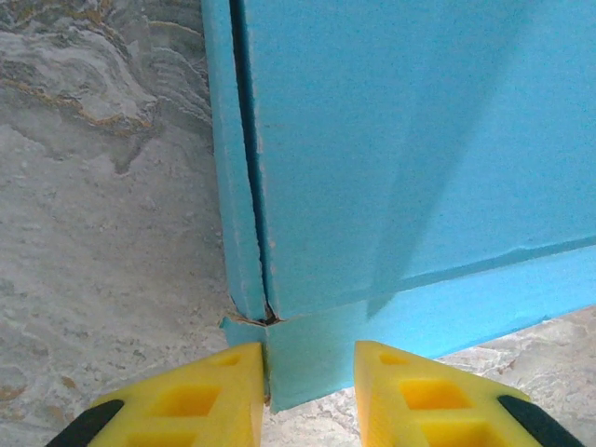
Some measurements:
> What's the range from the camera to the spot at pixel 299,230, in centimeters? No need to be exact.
In this image, the depth of the spot at pixel 299,230 is roughly 9 cm.
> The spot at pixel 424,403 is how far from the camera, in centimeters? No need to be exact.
The distance between the lens and the spot at pixel 424,403 is 7 cm.
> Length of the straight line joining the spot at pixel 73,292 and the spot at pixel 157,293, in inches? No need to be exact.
Taking depth into account, the spot at pixel 73,292 and the spot at pixel 157,293 are 1 in apart.
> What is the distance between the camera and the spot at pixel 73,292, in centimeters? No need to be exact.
The spot at pixel 73,292 is at a depth of 10 cm.
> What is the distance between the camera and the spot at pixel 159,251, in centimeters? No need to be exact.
Seen from the camera, the spot at pixel 159,251 lies at a depth of 11 cm.
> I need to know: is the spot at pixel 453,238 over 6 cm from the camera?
Yes
